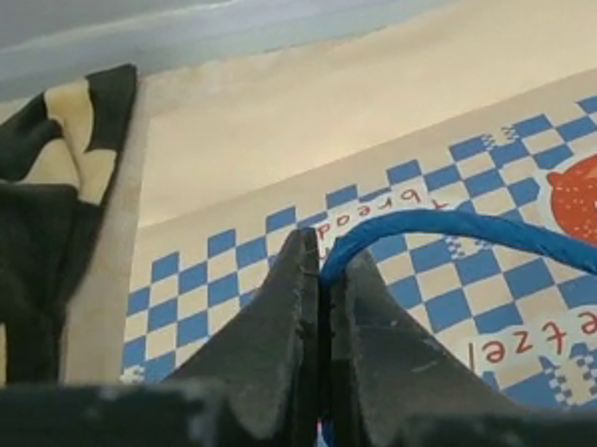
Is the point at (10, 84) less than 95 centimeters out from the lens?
Yep.
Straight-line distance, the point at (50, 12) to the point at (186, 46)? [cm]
9.7
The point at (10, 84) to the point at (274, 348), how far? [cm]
54.3
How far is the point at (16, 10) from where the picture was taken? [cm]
53.4
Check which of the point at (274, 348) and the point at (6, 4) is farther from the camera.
point at (6, 4)
